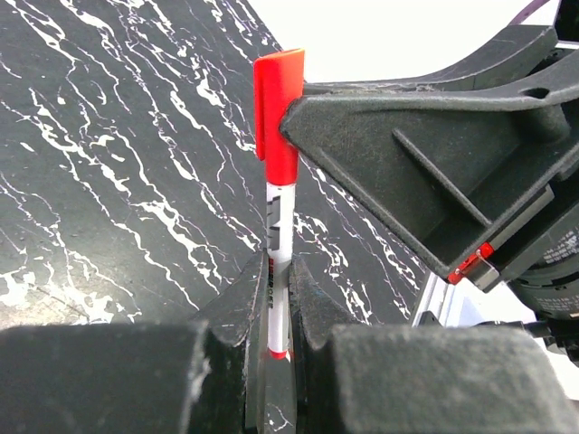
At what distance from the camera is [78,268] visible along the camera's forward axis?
265 mm

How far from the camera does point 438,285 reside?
0.612m

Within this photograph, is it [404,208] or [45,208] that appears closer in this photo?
[404,208]

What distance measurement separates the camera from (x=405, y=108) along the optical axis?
0.106 m

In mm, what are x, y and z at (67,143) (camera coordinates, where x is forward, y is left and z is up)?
(299, 184, 64)

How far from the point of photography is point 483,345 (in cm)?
3.3

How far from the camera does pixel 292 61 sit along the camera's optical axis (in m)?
0.100

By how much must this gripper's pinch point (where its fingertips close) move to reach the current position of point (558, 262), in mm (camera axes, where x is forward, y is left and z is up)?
(8, -125, -1)

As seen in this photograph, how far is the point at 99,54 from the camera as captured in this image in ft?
1.183

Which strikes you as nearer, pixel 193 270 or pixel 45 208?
pixel 45 208

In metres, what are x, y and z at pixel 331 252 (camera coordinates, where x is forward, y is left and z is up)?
(0.463, -0.063, -0.044)

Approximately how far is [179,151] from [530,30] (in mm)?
313

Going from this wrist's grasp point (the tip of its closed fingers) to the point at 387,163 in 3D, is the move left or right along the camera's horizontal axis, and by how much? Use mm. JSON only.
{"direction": "right", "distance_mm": 36}

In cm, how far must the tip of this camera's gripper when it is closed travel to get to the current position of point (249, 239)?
23.8

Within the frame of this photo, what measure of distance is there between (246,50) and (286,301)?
0.527 meters

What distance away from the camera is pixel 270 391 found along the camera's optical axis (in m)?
0.324

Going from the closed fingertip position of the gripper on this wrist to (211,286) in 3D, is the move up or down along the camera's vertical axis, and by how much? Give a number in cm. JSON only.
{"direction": "down", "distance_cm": 4.3}

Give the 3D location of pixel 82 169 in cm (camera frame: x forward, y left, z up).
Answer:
(29.9, 17.0, 4.2)

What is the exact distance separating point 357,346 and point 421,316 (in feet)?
1.846

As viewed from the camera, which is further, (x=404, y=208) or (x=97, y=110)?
(x=97, y=110)

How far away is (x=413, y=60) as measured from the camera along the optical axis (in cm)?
57.1

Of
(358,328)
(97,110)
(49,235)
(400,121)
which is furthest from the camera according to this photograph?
(97,110)

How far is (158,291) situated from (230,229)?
104 millimetres

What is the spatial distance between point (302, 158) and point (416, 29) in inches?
11.02

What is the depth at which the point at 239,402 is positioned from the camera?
0.057m

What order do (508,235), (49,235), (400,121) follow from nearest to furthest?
(400,121), (508,235), (49,235)
